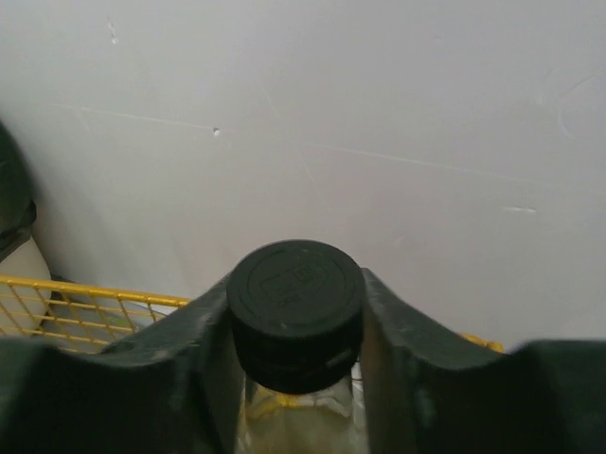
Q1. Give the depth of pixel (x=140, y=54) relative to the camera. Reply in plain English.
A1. Judging by eye, pixel (x=140, y=54) is 0.270m from the camera.

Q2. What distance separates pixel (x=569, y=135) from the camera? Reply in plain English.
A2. The camera depth at pixel (x=569, y=135) is 0.192m.

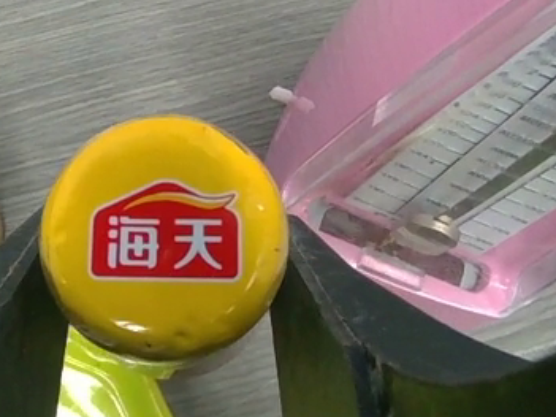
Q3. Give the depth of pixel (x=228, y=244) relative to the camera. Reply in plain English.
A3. Judging by eye, pixel (x=228, y=244) is 0.094m from the camera.

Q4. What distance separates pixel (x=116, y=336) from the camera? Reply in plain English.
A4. The camera depth at pixel (x=116, y=336) is 0.091m.

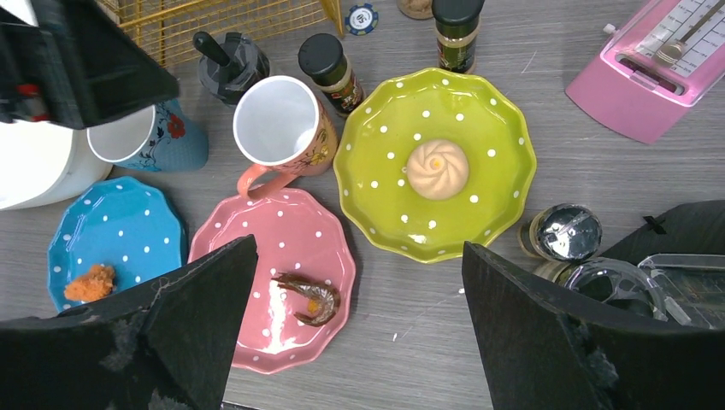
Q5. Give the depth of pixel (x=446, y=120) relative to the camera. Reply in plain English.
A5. Judging by eye, pixel (x=446, y=120) is 0.382m from the camera.

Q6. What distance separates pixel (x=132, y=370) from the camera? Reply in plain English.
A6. The camera depth at pixel (x=132, y=370) is 0.072m.

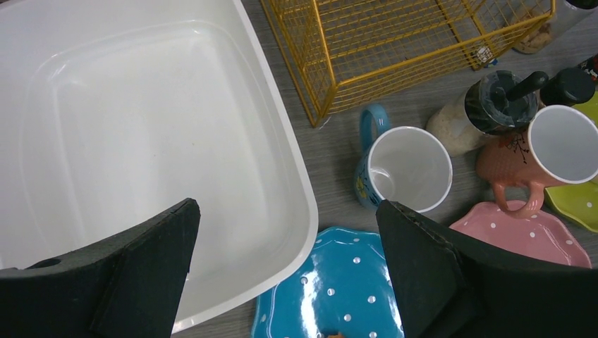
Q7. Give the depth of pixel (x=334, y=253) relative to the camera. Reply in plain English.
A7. Judging by eye, pixel (x=334, y=253) is 0.346m from the camera.

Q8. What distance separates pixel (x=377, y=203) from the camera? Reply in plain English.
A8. The camera depth at pixel (x=377, y=203) is 0.280m.

